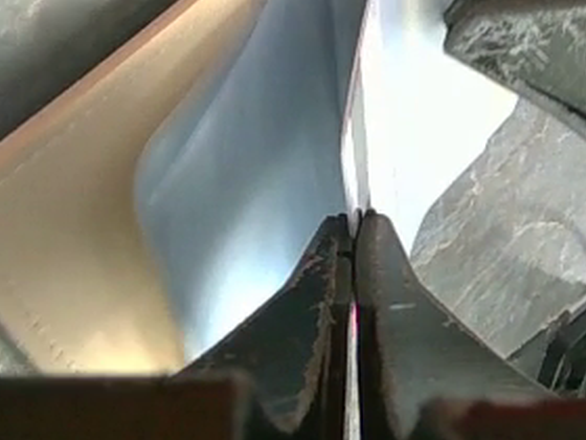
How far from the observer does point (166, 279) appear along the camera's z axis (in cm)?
14.8

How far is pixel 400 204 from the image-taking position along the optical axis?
200 mm

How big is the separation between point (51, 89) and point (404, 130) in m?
0.093

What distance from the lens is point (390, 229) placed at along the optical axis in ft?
0.453

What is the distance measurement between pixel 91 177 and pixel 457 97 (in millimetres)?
105

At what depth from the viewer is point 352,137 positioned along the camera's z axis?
0.162 metres

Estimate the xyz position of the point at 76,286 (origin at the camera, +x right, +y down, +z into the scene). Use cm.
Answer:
(-3.4, 1.0, 13.4)

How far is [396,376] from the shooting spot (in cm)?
8.1

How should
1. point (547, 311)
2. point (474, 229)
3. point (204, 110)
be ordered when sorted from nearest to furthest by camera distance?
point (204, 110) < point (474, 229) < point (547, 311)

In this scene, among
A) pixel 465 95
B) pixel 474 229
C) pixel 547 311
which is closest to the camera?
pixel 465 95

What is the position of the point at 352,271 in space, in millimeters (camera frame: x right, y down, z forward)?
(9, 7, 117)

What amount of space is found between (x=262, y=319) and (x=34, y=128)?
4.4 cm

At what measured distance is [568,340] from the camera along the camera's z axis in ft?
1.460

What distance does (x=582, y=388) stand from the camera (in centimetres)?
47.3

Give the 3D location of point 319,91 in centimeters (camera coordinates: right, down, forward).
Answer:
(0.5, -2.5, 16.0)

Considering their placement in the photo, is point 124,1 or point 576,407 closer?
point 576,407

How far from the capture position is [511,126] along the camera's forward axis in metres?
0.266

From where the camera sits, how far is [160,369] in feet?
0.523

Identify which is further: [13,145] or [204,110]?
[204,110]

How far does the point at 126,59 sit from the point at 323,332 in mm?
53

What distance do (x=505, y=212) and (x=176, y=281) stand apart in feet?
0.582

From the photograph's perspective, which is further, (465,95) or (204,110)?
(465,95)
